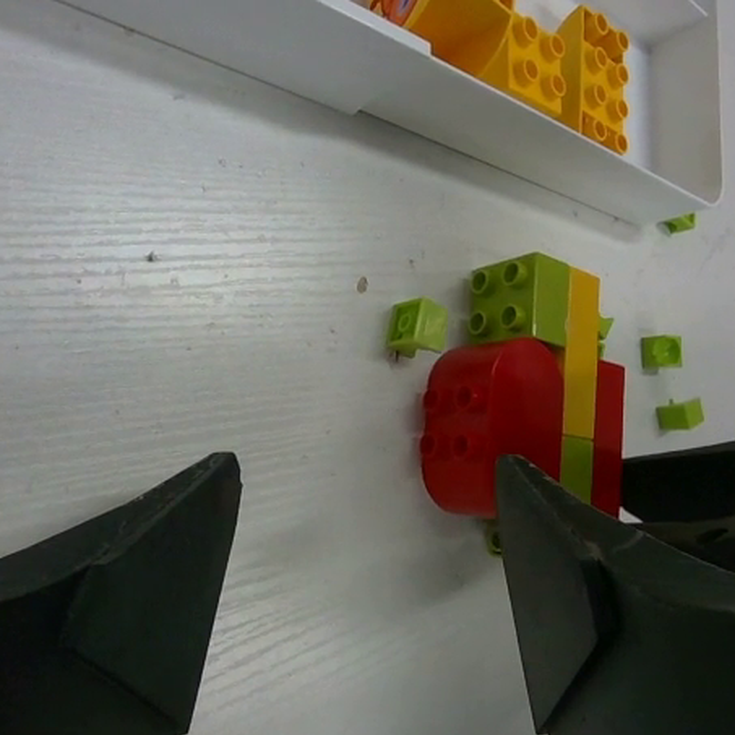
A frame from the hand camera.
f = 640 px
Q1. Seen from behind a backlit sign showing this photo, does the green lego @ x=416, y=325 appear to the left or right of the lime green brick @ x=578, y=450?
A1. right

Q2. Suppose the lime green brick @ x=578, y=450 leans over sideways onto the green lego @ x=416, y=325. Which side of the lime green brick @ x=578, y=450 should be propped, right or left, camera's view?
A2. left

